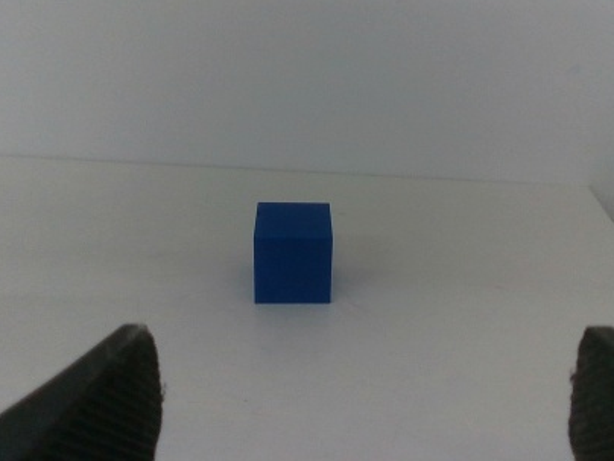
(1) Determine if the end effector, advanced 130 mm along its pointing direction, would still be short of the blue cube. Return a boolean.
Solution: True
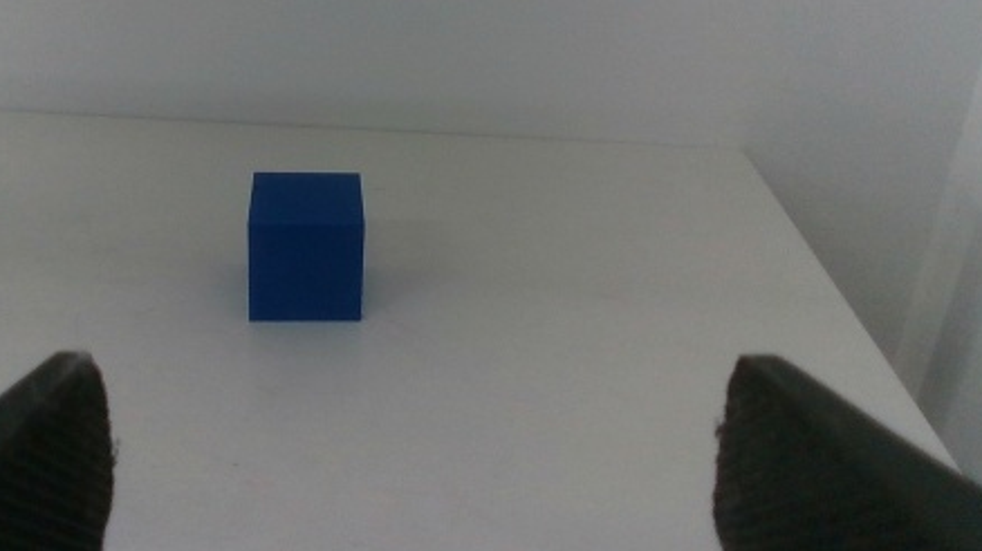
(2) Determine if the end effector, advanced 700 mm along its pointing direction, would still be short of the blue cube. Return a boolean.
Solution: False
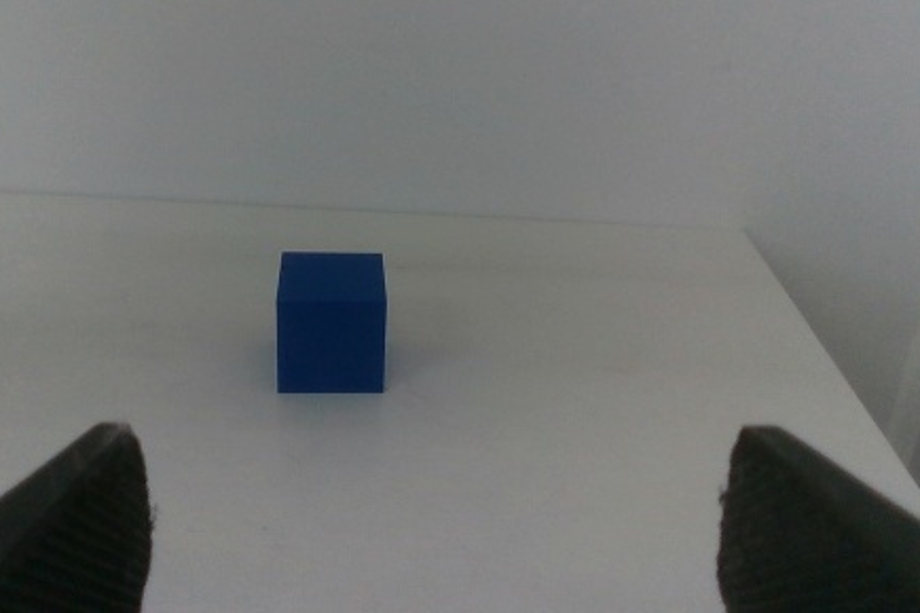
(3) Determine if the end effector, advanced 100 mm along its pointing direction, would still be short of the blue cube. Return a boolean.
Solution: True
